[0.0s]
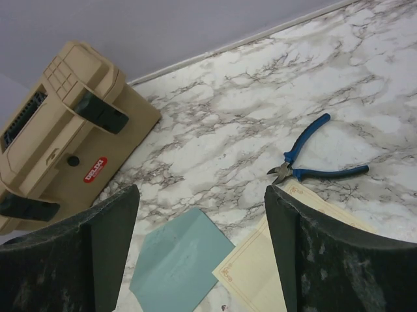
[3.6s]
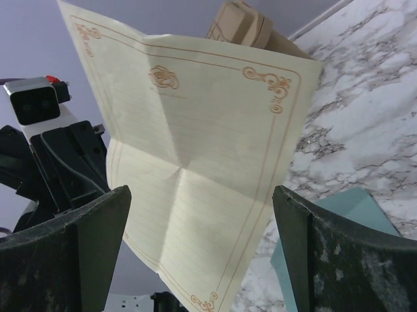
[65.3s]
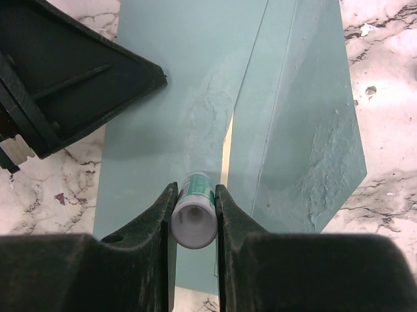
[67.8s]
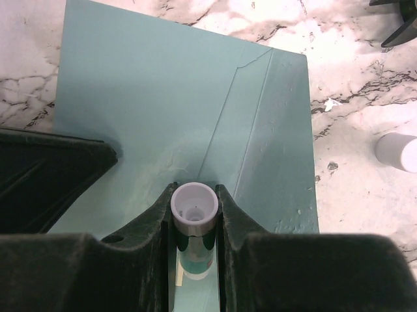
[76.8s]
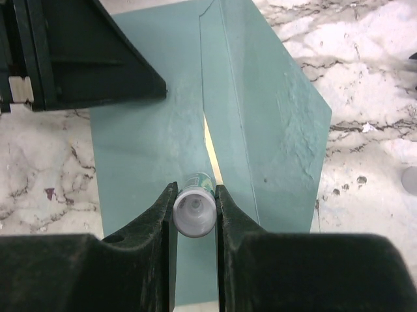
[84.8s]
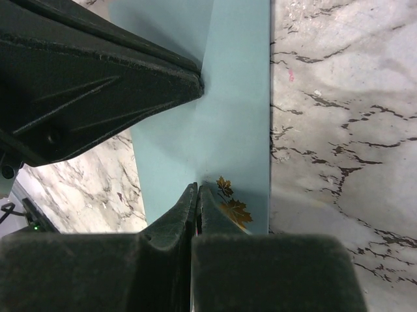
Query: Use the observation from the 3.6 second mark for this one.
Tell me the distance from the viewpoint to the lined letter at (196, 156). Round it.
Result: 18 centimetres
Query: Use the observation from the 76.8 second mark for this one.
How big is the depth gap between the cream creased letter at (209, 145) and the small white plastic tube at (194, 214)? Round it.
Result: 7 centimetres
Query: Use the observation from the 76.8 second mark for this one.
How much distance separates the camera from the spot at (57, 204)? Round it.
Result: 19 centimetres
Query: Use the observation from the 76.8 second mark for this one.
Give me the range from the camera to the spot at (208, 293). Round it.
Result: 17 centimetres
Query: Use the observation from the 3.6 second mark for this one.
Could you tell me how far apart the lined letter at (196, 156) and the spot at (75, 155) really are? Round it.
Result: 15 centimetres
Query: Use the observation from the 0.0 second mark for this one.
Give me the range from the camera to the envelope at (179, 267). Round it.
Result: 49 centimetres
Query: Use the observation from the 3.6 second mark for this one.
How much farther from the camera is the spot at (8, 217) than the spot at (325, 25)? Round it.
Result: 14 centimetres
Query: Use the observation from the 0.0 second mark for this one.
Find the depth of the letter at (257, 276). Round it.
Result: 40 centimetres
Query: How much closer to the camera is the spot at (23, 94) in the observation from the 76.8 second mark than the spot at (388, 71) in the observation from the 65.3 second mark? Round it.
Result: 6 centimetres
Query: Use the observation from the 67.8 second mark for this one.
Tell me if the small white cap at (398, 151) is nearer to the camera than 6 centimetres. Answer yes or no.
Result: no
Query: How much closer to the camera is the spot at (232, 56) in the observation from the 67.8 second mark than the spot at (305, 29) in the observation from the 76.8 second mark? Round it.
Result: 5 centimetres
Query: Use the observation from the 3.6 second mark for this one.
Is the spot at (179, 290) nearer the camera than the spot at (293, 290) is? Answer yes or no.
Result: no
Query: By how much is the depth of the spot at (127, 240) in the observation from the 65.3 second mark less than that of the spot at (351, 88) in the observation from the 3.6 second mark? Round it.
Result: 38 centimetres
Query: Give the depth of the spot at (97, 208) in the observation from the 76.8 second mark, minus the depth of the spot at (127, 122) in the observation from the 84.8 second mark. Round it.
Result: 6 centimetres
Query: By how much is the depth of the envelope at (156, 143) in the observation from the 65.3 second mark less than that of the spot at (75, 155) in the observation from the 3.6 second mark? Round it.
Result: 8 centimetres
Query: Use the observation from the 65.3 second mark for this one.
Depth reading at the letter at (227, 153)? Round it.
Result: 17 centimetres
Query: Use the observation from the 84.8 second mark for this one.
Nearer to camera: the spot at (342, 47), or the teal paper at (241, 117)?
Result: the spot at (342, 47)
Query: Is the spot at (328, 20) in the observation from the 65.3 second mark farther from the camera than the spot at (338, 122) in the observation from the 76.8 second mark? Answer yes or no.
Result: no
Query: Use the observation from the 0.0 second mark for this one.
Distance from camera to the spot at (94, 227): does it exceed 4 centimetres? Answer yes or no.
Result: yes
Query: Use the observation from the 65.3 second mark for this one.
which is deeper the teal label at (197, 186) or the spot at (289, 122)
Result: the spot at (289, 122)
